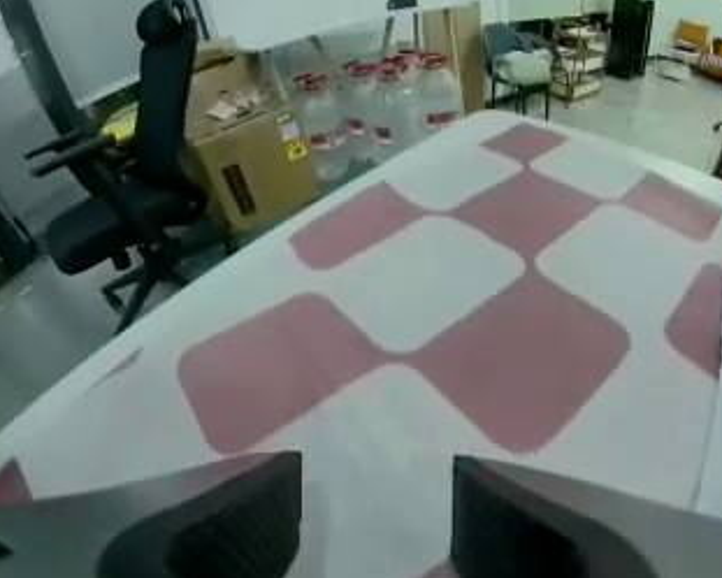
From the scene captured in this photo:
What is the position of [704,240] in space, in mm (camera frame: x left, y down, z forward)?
(-178, -25, 134)

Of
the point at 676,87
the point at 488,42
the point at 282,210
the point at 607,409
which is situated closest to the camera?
the point at 607,409

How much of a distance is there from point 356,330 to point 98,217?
129.9 centimetres

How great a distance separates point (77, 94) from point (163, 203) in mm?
1321

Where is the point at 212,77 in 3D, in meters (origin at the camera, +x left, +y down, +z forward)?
(0.720, -1.002, 1.464)

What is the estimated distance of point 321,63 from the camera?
5.378ft

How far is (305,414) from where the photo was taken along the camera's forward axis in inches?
4.98

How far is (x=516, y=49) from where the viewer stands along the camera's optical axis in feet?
7.69

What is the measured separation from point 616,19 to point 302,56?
4.17 meters

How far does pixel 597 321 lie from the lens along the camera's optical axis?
0.12 metres

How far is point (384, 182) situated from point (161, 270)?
1.33 metres

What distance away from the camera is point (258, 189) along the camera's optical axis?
151.8cm

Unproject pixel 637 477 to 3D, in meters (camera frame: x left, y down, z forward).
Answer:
(-0.096, 0.067, 0.094)

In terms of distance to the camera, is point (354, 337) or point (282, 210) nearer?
point (354, 337)

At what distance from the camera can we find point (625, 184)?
166mm

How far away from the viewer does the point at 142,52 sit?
1.13 metres

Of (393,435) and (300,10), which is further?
(300,10)

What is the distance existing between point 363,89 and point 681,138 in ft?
9.14

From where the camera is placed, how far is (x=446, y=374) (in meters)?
0.13

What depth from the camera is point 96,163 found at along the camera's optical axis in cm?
79.4

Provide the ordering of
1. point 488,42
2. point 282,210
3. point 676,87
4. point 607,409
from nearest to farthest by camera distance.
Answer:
point 607,409 < point 282,210 < point 488,42 < point 676,87

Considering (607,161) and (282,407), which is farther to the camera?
(607,161)

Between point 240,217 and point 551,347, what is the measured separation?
1592mm
